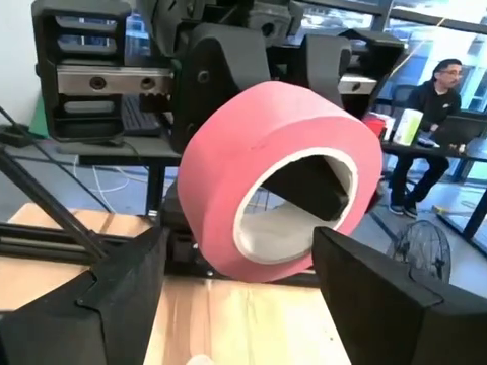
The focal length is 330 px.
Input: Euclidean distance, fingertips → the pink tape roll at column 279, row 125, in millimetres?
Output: 44 mm from the fingertips.
